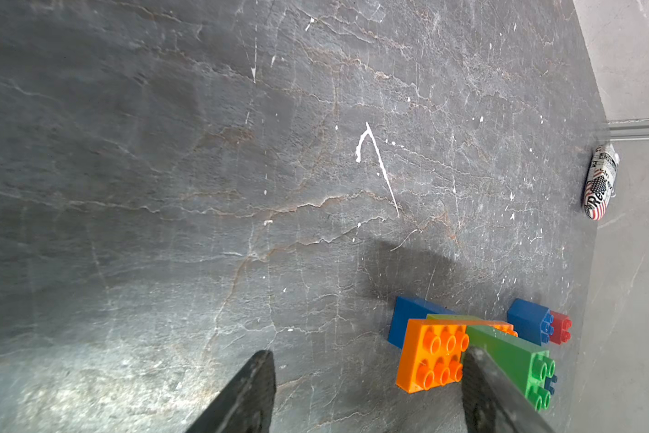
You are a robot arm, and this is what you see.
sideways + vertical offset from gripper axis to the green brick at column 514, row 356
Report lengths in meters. 0.081 meters right, 0.061 meters down
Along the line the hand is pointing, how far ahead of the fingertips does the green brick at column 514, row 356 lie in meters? 0.050 meters
